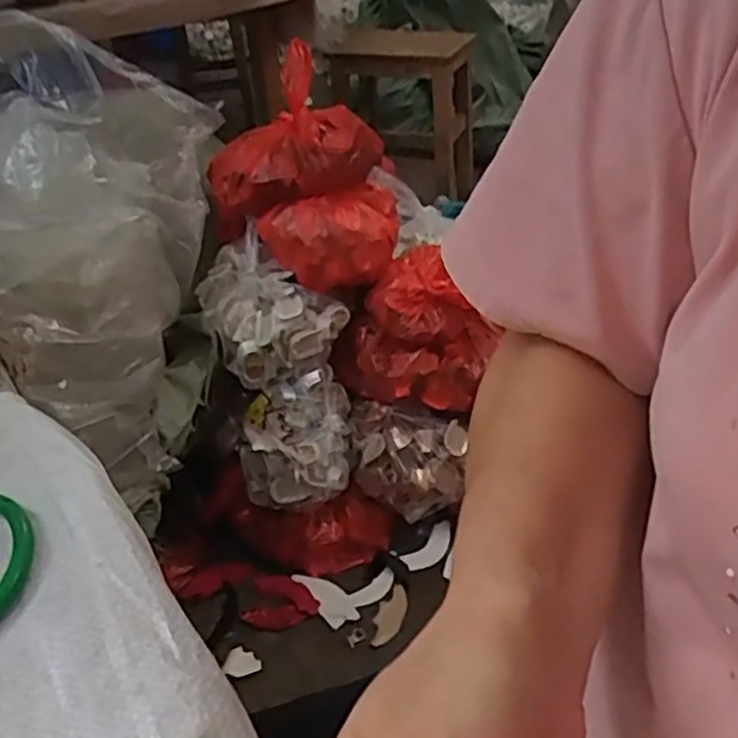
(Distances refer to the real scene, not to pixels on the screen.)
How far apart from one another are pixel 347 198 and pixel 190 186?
0.257 m

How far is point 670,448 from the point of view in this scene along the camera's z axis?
0.781 feet

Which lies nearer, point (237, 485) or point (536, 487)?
point (536, 487)

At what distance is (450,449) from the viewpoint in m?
1.147

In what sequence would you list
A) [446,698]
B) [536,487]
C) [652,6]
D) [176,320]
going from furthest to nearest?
[176,320], [536,487], [652,6], [446,698]

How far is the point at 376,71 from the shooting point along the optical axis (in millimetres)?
2072

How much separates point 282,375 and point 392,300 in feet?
0.664

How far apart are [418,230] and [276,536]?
56.7cm

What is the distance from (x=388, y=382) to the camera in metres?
1.139

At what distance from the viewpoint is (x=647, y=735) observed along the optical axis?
260 millimetres

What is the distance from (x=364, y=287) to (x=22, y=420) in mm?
770

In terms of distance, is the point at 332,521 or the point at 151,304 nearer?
the point at 151,304

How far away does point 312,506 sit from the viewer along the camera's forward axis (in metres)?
1.154

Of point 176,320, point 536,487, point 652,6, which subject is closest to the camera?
point 652,6

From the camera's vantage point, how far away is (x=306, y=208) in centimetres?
111.0

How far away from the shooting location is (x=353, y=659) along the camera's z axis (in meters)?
1.067

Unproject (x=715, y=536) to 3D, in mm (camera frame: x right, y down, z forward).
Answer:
(102, 49, 217)

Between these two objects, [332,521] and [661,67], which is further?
[332,521]

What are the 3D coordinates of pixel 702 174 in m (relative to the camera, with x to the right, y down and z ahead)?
(0.102, -0.059, 0.225)

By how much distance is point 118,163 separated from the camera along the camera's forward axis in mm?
1096

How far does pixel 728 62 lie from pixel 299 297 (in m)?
0.934

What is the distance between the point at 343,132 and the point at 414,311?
0.320 m

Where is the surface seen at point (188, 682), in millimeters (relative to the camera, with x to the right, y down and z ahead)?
(-73, 127, 298)
